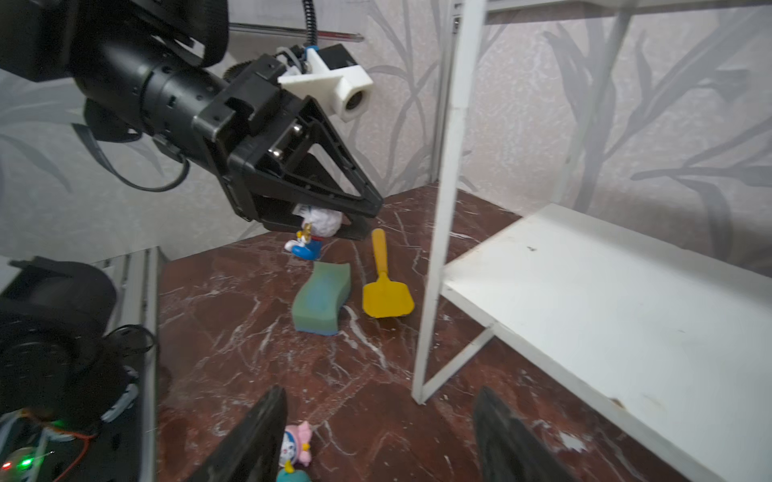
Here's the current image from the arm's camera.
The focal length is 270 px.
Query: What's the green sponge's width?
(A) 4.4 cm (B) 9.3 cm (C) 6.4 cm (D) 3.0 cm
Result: C
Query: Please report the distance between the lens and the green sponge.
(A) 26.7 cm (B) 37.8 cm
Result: B
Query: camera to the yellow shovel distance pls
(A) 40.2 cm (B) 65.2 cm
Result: A
